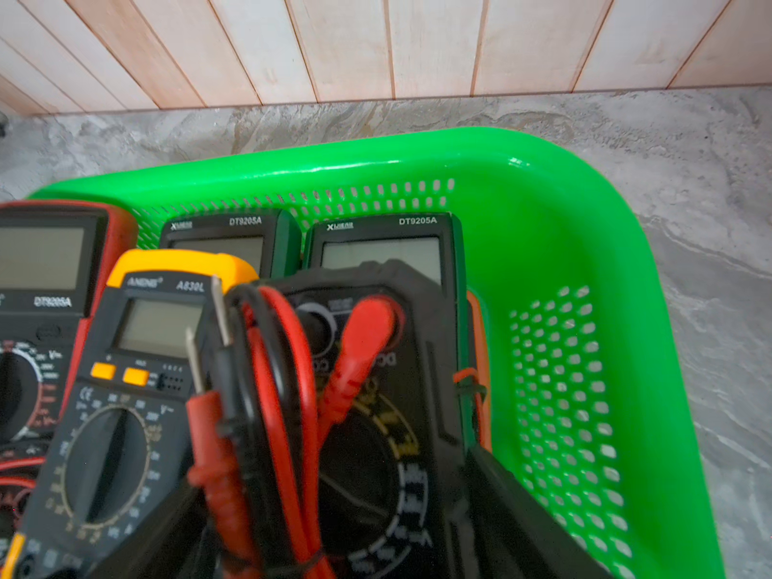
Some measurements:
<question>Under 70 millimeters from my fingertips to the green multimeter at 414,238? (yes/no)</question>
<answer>No</answer>
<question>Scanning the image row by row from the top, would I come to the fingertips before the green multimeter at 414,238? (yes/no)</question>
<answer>No.</answer>
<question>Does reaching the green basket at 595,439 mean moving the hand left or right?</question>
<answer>The answer is right.</answer>
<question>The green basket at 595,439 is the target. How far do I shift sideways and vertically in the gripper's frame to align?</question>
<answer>Move 99 millimeters right and 22 millimeters down.</answer>
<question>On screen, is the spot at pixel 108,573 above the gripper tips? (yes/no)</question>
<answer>No.</answer>
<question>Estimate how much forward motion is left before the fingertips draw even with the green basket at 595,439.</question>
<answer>Looks like 29 millimeters.</answer>
